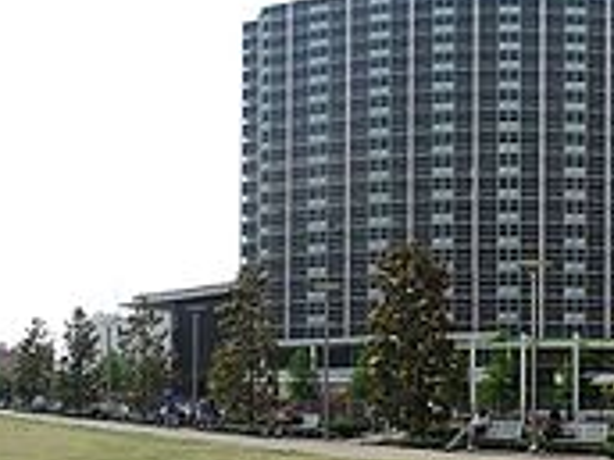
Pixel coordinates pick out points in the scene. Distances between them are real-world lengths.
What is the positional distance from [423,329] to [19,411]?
1256 inches

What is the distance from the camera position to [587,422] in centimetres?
6185

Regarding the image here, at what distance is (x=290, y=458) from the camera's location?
34209 millimetres

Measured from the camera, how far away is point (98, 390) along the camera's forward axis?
77.2m

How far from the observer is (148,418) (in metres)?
62.4

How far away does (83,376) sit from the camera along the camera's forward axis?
75.0 m

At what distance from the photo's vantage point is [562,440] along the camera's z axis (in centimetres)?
4102

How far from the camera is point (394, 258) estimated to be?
46.7 m

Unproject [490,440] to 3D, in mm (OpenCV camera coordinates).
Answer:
(2969, 3574, 41606)

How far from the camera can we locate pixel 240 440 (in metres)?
43.3

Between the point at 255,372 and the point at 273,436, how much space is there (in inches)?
351

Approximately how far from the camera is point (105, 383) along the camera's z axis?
8058cm

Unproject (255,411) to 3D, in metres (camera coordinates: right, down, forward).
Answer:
(-1.26, 4.33, 56.75)

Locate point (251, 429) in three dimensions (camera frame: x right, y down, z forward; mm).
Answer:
(-1207, 4288, 51204)
